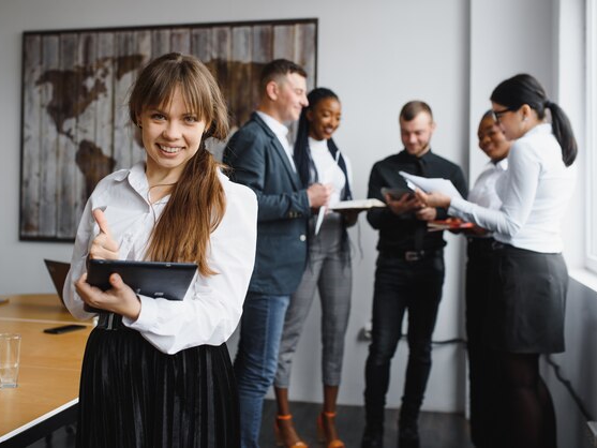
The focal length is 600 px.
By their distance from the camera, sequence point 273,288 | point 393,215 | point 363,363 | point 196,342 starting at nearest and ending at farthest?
point 196,342 → point 273,288 → point 393,215 → point 363,363

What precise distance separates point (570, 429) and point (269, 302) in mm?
1421

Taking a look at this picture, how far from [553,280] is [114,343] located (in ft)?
5.10

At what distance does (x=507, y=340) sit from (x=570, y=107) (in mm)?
1424

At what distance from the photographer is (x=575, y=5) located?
2.96 meters

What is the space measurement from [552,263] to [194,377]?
4.72ft

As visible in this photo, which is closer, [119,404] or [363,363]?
[119,404]

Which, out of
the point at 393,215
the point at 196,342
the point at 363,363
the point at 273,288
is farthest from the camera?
the point at 363,363

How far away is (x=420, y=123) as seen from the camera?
281cm

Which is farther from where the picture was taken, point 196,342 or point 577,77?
point 577,77

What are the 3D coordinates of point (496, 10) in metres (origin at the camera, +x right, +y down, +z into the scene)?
(1.06, -1.14, 3.22)

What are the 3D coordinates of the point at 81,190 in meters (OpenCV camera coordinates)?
(-1.34, -0.21, 3.77)

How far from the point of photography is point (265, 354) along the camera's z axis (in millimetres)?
2324

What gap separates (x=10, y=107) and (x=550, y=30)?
3.27 metres

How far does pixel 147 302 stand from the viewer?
1146mm

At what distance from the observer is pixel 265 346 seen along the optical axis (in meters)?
2.33

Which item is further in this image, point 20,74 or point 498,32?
point 20,74

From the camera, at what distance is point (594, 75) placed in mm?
2851

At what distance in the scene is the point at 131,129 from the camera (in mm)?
3492

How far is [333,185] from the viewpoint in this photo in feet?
9.65

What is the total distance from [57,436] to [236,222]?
220 centimetres

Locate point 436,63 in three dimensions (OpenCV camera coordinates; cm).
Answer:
(77, -89, 335)

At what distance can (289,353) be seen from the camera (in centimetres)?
284
